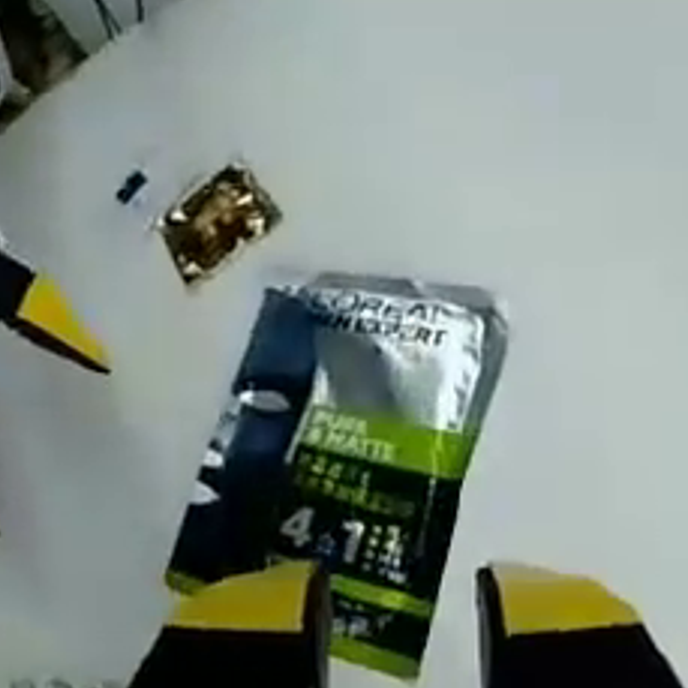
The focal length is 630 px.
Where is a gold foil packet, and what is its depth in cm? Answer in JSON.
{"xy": [223, 211], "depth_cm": 33.7}
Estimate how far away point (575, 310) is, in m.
0.252
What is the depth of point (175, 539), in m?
0.246
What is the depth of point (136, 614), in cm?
23.0
